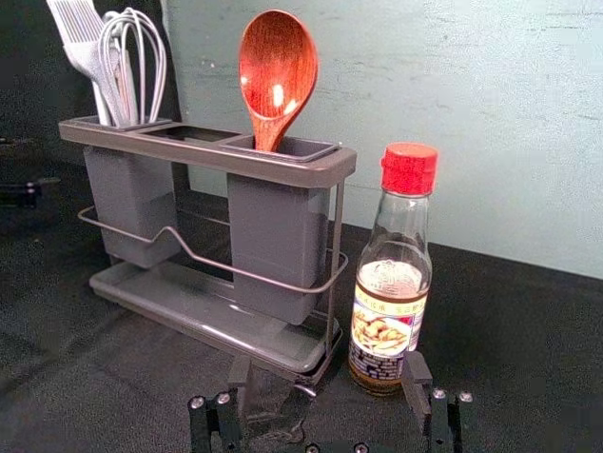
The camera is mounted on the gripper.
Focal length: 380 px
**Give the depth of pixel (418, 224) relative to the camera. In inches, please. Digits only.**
8.5

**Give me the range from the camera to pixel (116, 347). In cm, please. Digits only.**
29.4

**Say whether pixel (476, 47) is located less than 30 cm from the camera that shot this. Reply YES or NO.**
NO

